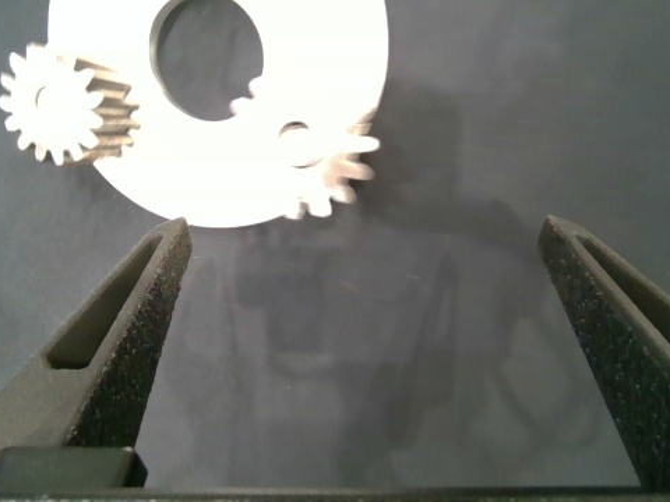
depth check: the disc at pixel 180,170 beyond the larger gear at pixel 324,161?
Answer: Yes
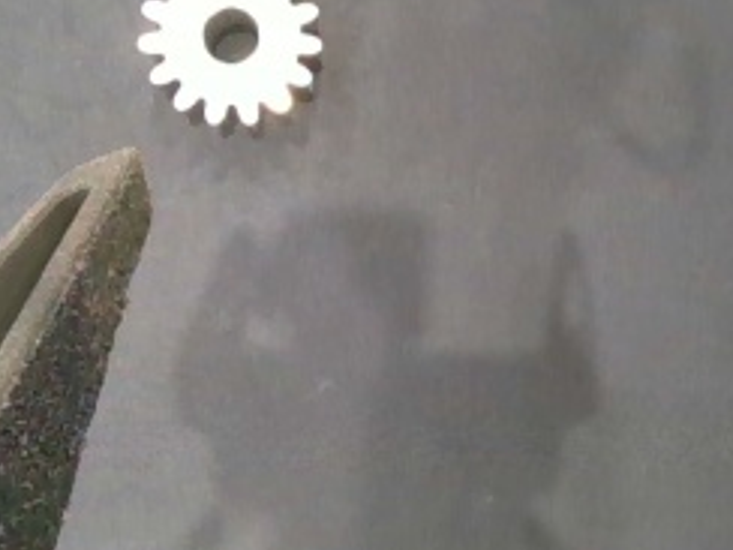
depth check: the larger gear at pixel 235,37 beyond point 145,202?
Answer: Yes
